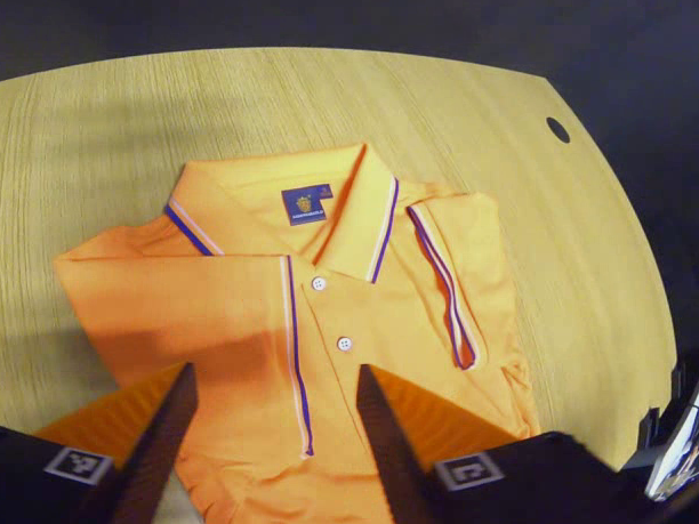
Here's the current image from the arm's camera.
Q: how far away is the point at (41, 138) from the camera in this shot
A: 20.2 cm.
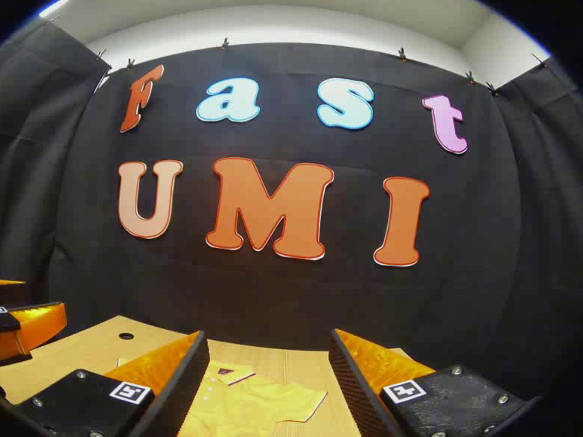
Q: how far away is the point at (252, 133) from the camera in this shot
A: 69.1 cm.
